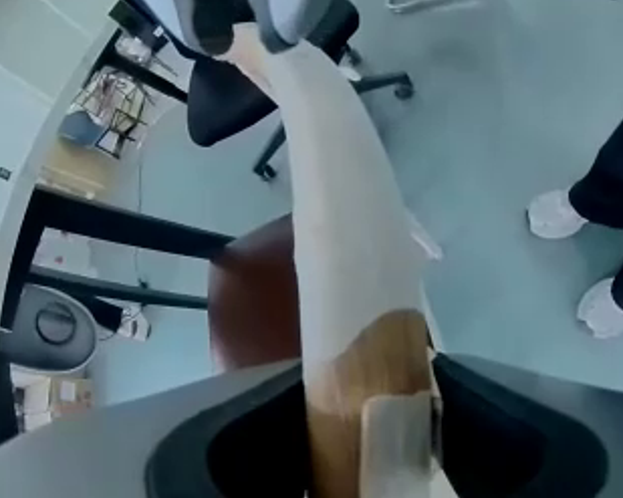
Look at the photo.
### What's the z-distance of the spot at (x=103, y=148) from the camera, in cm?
292.8 centimetres.

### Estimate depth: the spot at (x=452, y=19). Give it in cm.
85.7 centimetres.

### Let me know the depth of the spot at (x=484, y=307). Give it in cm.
62.3 centimetres.

